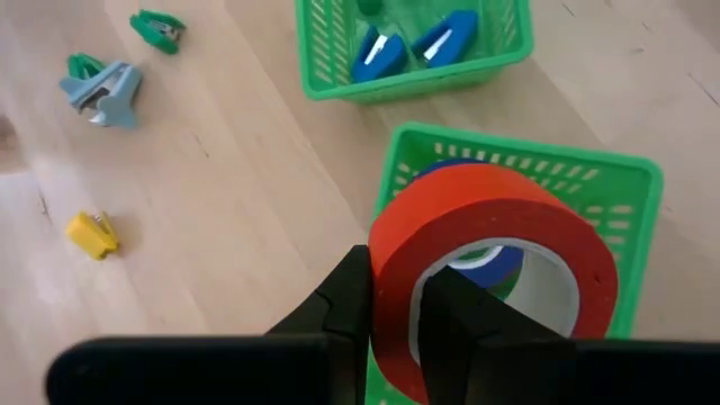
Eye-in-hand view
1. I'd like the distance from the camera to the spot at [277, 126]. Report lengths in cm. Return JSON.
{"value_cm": 25.9}
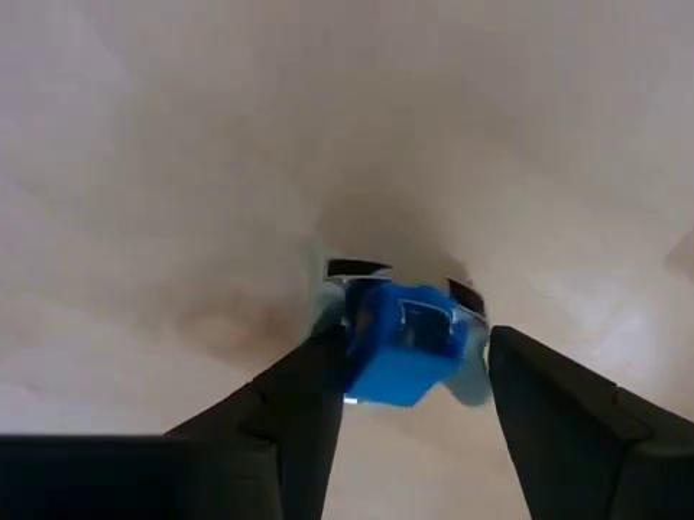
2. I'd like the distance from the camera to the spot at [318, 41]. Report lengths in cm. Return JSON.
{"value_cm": 10.4}
